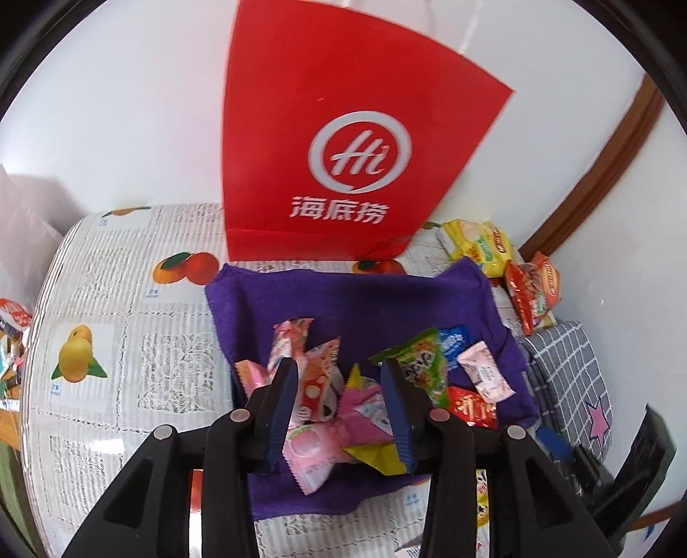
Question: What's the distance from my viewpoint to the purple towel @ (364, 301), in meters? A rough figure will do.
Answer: 0.29 m.

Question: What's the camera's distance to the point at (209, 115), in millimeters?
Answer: 221 mm.

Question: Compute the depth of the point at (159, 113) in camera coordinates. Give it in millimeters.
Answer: 193 mm.

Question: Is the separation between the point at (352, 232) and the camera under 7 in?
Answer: No.

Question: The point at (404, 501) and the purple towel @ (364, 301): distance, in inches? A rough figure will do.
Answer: 8 in.

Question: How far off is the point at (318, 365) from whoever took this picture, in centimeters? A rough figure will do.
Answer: 19 cm.

